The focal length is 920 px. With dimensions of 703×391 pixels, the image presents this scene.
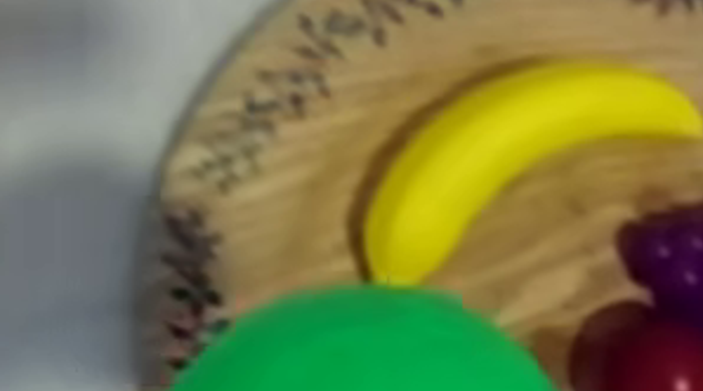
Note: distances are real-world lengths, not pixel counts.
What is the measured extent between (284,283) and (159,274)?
4.9cm

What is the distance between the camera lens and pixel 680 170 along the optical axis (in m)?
0.385

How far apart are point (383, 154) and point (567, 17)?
0.096 m

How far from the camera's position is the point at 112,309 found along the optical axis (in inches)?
13.52

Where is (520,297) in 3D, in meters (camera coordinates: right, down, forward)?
(0.070, 0.042, 0.373)

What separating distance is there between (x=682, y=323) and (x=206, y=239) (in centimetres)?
19.7

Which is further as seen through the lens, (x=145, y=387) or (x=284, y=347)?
(x=145, y=387)

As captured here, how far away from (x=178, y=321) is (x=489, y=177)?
0.421 feet

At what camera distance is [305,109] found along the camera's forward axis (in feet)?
1.134

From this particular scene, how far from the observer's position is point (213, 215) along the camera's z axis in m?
0.340

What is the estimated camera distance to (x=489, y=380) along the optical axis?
0.122 meters

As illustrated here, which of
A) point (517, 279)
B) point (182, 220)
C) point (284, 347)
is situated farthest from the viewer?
point (517, 279)

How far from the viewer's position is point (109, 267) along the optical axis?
34.3 centimetres

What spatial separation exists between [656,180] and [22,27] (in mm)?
271

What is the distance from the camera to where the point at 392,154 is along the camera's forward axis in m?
0.358

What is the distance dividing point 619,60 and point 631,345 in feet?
0.390

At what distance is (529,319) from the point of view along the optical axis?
375mm

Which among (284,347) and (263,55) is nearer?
(284,347)

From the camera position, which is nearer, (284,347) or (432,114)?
(284,347)

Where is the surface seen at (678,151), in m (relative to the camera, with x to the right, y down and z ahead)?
(0.144, -0.021, 0.385)

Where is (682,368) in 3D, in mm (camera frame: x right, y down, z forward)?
(132, 68, 342)

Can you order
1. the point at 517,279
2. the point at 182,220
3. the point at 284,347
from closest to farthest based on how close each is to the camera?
the point at 284,347
the point at 182,220
the point at 517,279

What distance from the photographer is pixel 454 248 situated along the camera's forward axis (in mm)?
366
